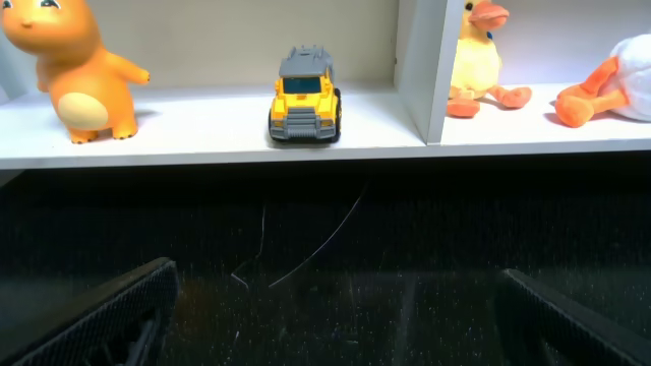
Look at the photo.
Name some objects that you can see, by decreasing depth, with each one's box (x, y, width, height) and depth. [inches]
- yellow duck plush toy: [447, 0, 85, 118]; 12.9 in
- white plush toy: [555, 33, 96, 94]; 11.6 in
- orange dinosaur toy: [0, 0, 151, 143]; 11.5 in
- yellow toy truck: [269, 47, 73, 95]; 11.0 in

